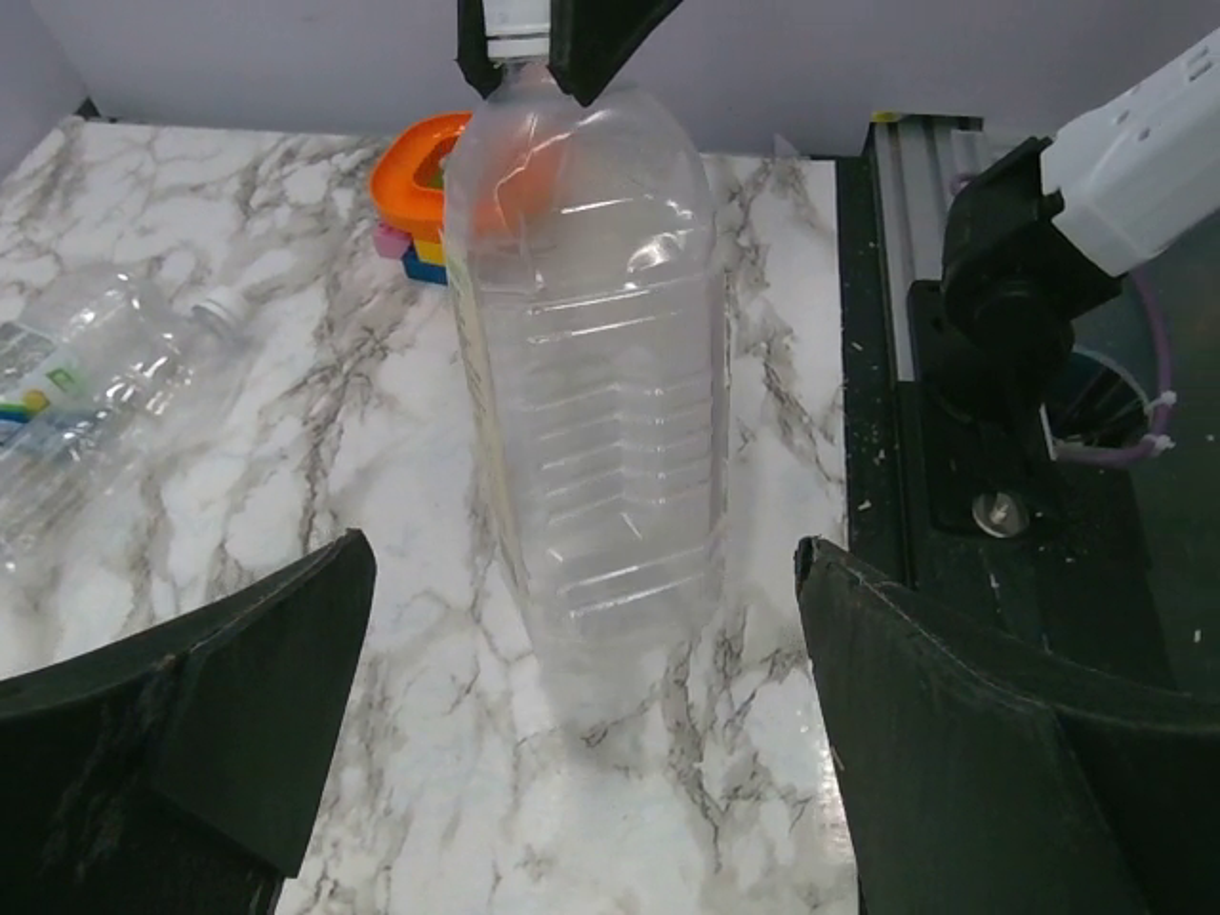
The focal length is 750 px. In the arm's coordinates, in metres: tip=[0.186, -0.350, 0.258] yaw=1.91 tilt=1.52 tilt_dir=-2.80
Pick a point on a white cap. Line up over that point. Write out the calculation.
White cap: pixel (225, 304)
Spot straight below the gripper: (628, 822)
Offset right in the picture ≈ -0.254 m
Offset up in the picture ≈ 0.299 m
Picture right, in the arm's axes = (cos(yaw), sin(yaw)) = (cos(1.91), sin(1.91)) = (-0.333, 0.943)
Picture up, in the arm's axes = (-sin(yaw), cos(yaw)) = (-0.943, -0.333)
Move = offset right × picture right + offset up × picture up = -0.254 × (-0.333, 0.943) + 0.299 × (-0.943, -0.333) = (-0.197, -0.339) m
Goal = tip + move = (0.186, -0.350) + (-0.197, -0.339) = (-0.011, -0.689) m
Distance to move = √((-0.197)² + (-0.339)²) = 0.392 m
Lined up to begin with (within 0.02 m)? 0.392 ≥ 0.02, so no
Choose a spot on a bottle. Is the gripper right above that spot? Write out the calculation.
Bottle: pixel (111, 372)
Spot straight below the gripper: (628, 822)
Offset right in the picture ≈ -0.319 m
Offset up in the picture ≈ 0.252 m
Picture right, in the arm's axes = (cos(yaw), sin(yaw)) = (cos(1.91), sin(1.91)) = (-0.333, 0.943)
Picture up, in the arm's axes = (-sin(yaw), cos(yaw)) = (-0.943, -0.333)
Move = offset right × picture right + offset up × picture up = -0.319 × (-0.333, 0.943) + 0.252 × (-0.943, -0.333) = (-0.131, -0.385) m
Goal = tip + move = (0.186, -0.350) + (-0.131, -0.385) = (0.055, -0.735) m
Distance to move = √((-0.131)² + (-0.385)²) = 0.407 m
Lined up (within 0.02 m)? 0.407 ≥ 0.02, so no
